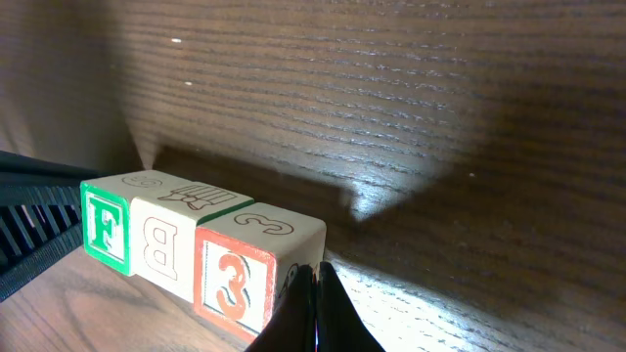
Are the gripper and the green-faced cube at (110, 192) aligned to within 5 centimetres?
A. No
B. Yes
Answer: A. No
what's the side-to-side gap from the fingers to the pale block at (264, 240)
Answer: Left: 12 millimetres
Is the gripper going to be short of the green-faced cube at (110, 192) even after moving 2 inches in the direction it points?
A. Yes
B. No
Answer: B. No
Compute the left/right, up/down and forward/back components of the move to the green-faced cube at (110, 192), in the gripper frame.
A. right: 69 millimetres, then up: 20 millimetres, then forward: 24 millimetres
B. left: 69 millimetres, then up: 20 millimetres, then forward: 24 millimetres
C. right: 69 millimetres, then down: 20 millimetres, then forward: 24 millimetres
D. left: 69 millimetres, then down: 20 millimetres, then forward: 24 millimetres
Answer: B. left: 69 millimetres, then up: 20 millimetres, then forward: 24 millimetres
